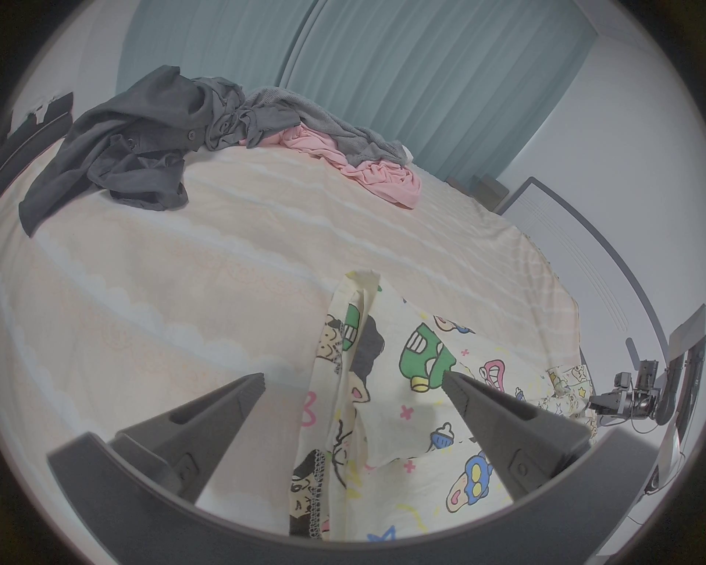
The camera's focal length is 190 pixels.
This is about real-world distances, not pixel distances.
The Euclidean distance from point (422, 166) to point (331, 186) measures 52 inches.
Comparing point (189, 340) and point (466, 342), the smaller distance from the camera belongs to point (189, 340).
Measured from the camera, the closer of point (417, 211) and point (433, 436) is point (433, 436).
